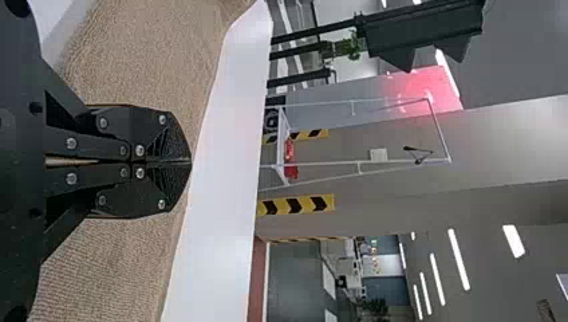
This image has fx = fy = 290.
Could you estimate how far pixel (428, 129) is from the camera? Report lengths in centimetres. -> 219.8 centimetres.
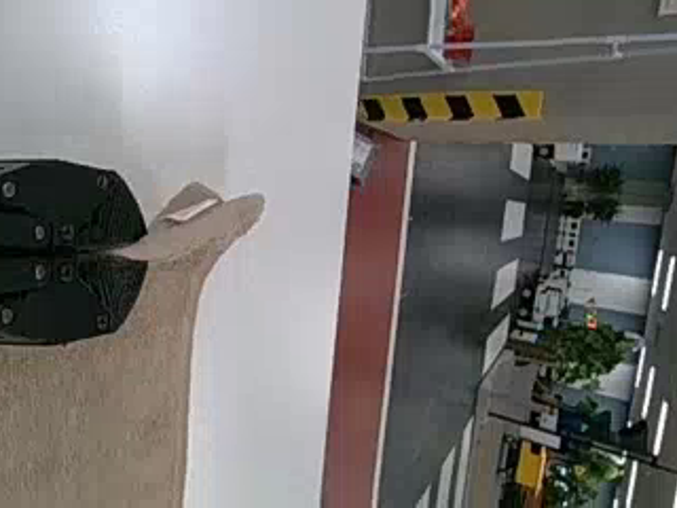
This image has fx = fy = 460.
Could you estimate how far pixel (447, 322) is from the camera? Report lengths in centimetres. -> 446.3 centimetres.
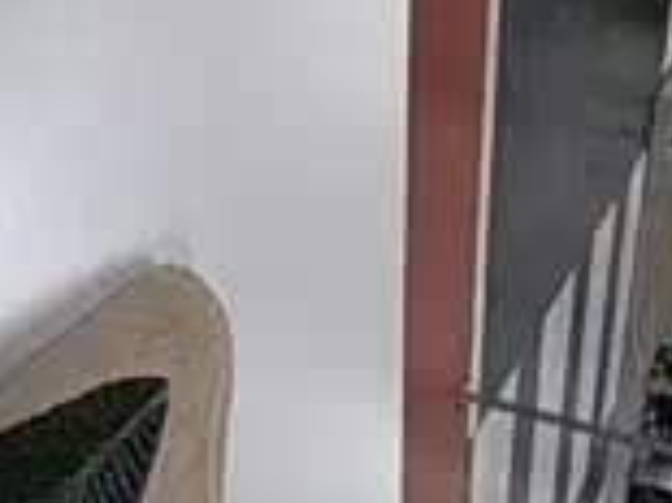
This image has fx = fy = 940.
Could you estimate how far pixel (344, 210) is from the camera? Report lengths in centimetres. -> 49.3 centimetres.
